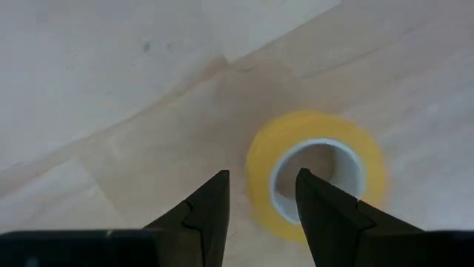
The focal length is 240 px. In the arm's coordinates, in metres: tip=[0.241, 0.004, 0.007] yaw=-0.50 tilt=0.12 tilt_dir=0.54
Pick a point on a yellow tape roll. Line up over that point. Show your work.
Yellow tape roll: at (258, 174)
Where the gripper would land: (260, 177)
Offset right in the image ≈ -0.001 m
Offset up in the image ≈ 0.003 m
Image right, in the arm's axes = (cos(yaw), sin(yaw)) = (cos(-0.50), sin(-0.50)) = (0.878, -0.479)
Image up, in the arm's axes = (-sin(yaw), cos(yaw)) = (0.479, 0.878)
Move = offset right × image right + offset up × image up = -0.001 × (0.878, -0.479) + 0.003 × (0.479, 0.878) = (0.001, 0.003) m
New position = tip + move = (0.241, 0.004) + (0.001, 0.003) = (0.242, 0.007) m
Length of the move = √(0.001² + 0.003²) = 0.003 m
Lined up before moving (within 0.02 m)? 0.003 < 0.02, so yes
